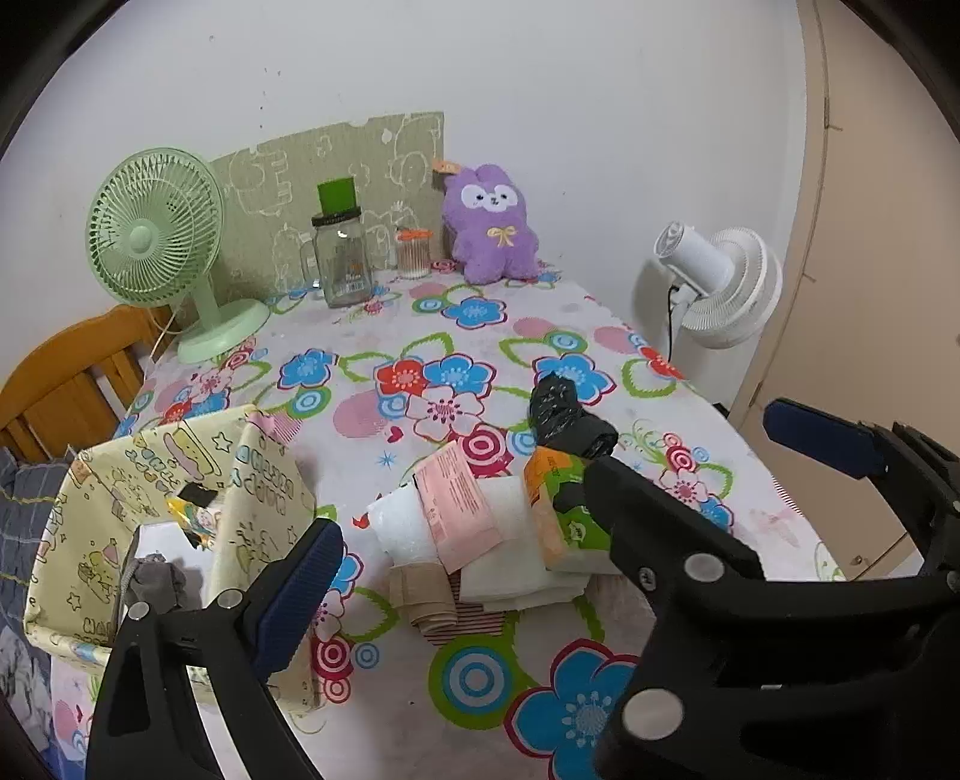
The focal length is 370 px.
Vertical direction in the photo, the pink packet to the white fan: up.
The yellow cartoon-print box at pixel column 181, row 456 sits, compared with the white fan, to the left in the photo.
If the robot picked up the white fan, it would carry it to the pink packet by moving it to the left in the frame.
toward the yellow cartoon-print box at pixel column 181, row 456, the camera-relative depth direction for the white fan: closer
Sliding the white fan over to the yellow cartoon-print box at pixel column 181, row 456 would move it in the image in this vertical direction: down.
Pushing the pink packet to the white fan moves it, in depth from the camera, farther
